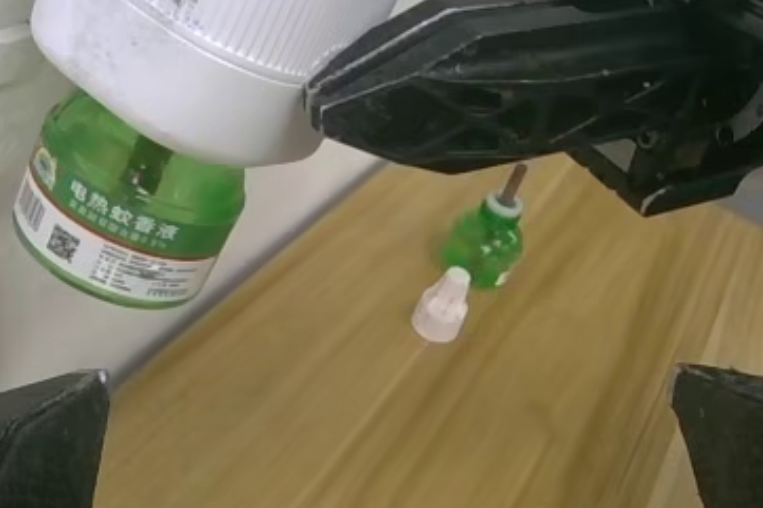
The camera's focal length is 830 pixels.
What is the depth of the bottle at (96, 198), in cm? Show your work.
Real span ~ 4.1 cm
Edges: (28, 165), (215, 257)
Span in pixels = sqrt((215 - 28)**2 + (257 - 165)**2) = 208 px
Depth = focal length * real span / span in pixels = 830 * 4.1 / 208 = 16.4 cm
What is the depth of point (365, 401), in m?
0.411
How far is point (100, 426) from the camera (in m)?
0.099
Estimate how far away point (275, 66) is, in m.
0.137
